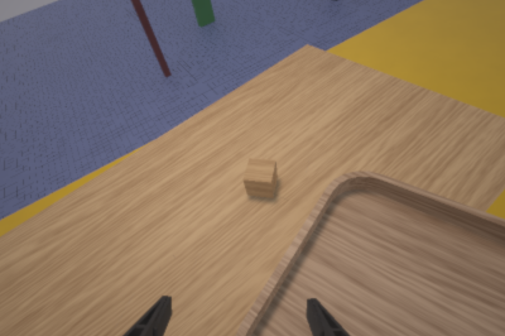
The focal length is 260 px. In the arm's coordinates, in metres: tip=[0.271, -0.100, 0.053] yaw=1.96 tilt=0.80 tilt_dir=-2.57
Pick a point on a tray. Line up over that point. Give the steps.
Tray: at (411, 309)
Where the gripper would land if lowered vertically: (252, 321)
Offset right in the picture ≈ 0.113 m
Offset up in the picture ≈ 0.010 m
Picture right, in the arm's axes = (cos(yaw), sin(yaw)) = (cos(1.96), sin(1.96)) = (-0.379, 0.925)
Picture up, in the arm's axes = (-sin(yaw), cos(yaw)) = (-0.925, -0.379)
Move = offset right × picture right + offset up × picture up = 0.113 × (-0.379, 0.925) + 0.010 × (-0.925, -0.379) = (-0.052, 0.101) m
Target = tip + move = (0.271, -0.100) + (-0.052, 0.101) = (0.219, 0.001) m
Length of the move = √((-0.052)² + 0.101²) = 0.114 m
Lined up before moving (within 0.02 m)? 0.114 ≥ 0.02, so no
